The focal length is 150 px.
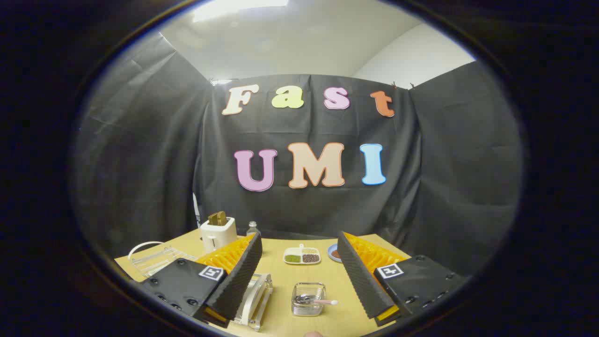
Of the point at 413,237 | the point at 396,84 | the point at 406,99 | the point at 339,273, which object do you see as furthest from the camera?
the point at 396,84

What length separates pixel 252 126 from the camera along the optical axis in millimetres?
994

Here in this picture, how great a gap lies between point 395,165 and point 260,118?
39.58 inches

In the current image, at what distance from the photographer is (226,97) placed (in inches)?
40.63

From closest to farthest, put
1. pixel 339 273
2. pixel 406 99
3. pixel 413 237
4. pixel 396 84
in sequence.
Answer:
pixel 339 273
pixel 413 237
pixel 406 99
pixel 396 84

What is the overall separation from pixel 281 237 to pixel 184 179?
83.1 cm

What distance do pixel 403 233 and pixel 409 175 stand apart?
47.9 centimetres

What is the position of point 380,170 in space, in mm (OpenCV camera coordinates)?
(509, -35, 909)

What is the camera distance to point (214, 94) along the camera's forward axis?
102.0 centimetres

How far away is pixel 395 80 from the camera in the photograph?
1130mm

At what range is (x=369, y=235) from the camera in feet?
2.559

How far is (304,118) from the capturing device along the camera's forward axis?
983mm

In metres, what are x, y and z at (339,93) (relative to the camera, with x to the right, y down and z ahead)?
(0.288, -0.720, 0.999)

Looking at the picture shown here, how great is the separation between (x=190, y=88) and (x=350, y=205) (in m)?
1.587

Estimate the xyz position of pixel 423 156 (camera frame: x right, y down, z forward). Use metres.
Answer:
(0.905, -0.156, 0.866)

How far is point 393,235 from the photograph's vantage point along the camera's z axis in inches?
32.48

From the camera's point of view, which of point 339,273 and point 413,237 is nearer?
point 339,273

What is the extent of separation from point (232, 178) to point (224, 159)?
0.166 m

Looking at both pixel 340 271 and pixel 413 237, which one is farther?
pixel 413 237

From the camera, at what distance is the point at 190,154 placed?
0.917 m

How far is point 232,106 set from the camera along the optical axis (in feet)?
3.349

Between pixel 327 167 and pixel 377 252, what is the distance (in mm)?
849

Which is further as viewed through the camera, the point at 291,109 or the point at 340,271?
the point at 291,109
